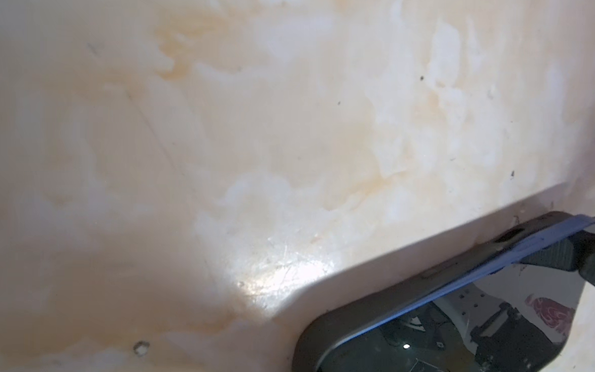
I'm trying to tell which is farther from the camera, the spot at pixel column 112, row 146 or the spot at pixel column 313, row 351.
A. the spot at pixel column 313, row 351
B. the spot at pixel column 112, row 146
A. the spot at pixel column 313, row 351
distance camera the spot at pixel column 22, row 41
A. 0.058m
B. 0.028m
A. 0.058m
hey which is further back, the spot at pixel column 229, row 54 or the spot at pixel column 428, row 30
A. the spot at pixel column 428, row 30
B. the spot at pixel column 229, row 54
A. the spot at pixel column 428, row 30
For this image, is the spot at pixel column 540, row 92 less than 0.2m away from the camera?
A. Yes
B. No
A. Yes
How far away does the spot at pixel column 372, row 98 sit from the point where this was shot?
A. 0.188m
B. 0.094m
B. 0.094m
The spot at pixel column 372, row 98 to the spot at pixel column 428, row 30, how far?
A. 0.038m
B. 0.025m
B. 0.025m
